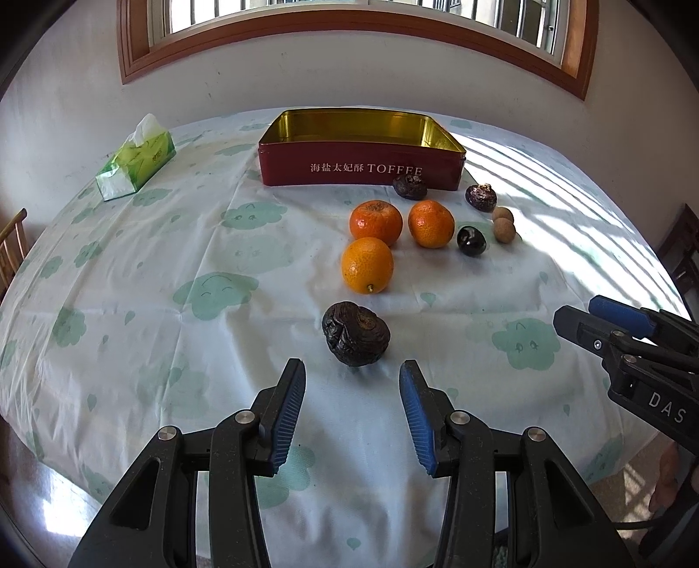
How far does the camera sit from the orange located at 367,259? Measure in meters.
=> Roughly 0.167 meters from the viewpoint.
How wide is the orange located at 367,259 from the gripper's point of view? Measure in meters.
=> 0.033 meters or so.
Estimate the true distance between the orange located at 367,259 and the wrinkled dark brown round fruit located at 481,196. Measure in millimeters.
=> Approximately 178 millimeters.
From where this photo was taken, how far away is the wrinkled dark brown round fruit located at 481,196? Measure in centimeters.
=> 25.3 centimeters or so.
